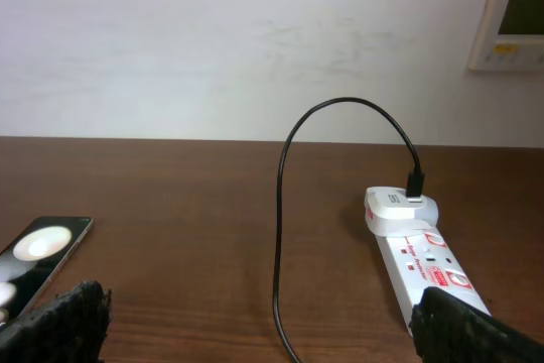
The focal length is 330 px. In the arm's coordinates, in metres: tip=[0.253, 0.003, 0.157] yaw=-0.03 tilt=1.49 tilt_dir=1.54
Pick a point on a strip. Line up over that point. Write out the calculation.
Strip: at (418, 251)
Where the gripper would land: below the picture
Offset right in the picture ≈ 0.150 m
Offset up in the picture ≈ 0.182 m
Picture right, in the arm's axes = (cos(yaw), sin(yaw)) = (cos(-0.03), sin(-0.03)) = (1.000, -0.030)
Picture up, in the arm's axes = (-sin(yaw), cos(yaw)) = (0.030, 1.000)
Move = offset right · picture right + offset up · picture up = 0.150 · (1.000, -0.030) + 0.182 · (0.030, 1.000) = (0.155, 0.177) m
Goal = tip + move = (0.253, 0.003) + (0.155, 0.177) = (0.408, 0.180) m
Distance to move = √(0.155² + 0.177²) = 0.235 m
Lined up before moving (within 0.02 m)? 0.235 ≥ 0.02, so no
